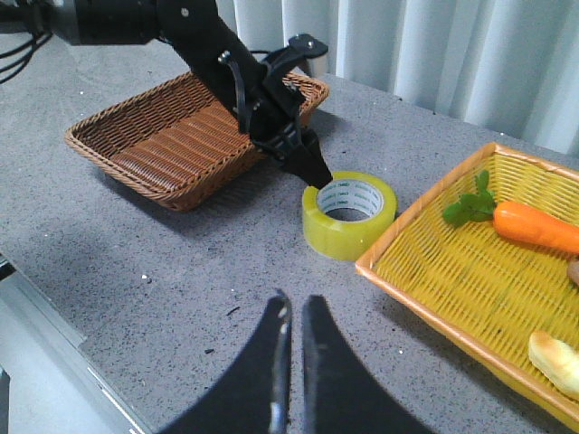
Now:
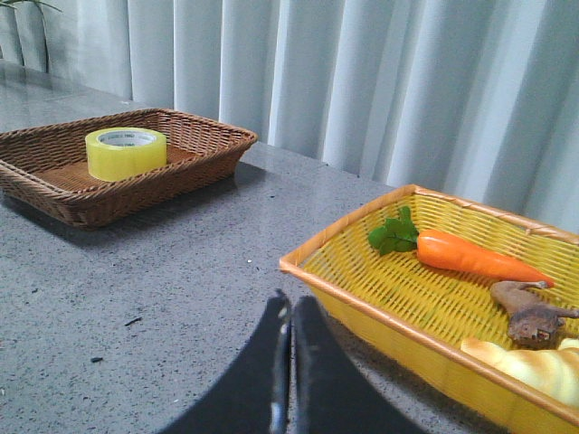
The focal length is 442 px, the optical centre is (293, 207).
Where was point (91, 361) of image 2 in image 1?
[205, 352]
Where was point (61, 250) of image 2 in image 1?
[162, 235]
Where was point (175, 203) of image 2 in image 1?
[252, 171]
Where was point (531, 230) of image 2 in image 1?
out of view
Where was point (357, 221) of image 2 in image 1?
[432, 201]
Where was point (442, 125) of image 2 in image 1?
[533, 55]
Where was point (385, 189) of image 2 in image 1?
[463, 129]
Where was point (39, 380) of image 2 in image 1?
[168, 371]
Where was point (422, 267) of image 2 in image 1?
[498, 237]
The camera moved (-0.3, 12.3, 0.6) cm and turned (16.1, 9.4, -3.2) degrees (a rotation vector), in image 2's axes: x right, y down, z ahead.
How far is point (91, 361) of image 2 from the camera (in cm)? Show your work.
Match in image 1: (205, 352)
Lens distortion: small
Corrected for the turn = (205, 352) rotated by (-16.1, -9.4, 3.2) degrees = (92, 513)
Shift in y = 513 - 361 = 152 px
Pixels from centre = 513 - 207 = 306 px
Depth = (focal length * move down - pixels from centre * move ahead) / shift = (442 * 12.3 - 306 * 0.6) / 152 = (5436.6 - 183.6) / 152 = 5253 / 152 = 34.6 cm
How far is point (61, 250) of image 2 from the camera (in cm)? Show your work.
Match in image 1: (162, 235)
Lens distortion: small
Corrected for the turn = (162, 235) rotated by (-16.1, -9.4, 3.2) degrees = (62, 362)
Shift in y = 362 - 250 = 112 px
Pixels from centre = 362 - 207 = 155 px
Depth = (focal length * move down - pixels from centre * move ahead) / shift = (442 * 12.3 - 155 * 0.6) / 112 = (5436.6 - 93) / 112 = 5343.6 / 112 = 47.7 cm
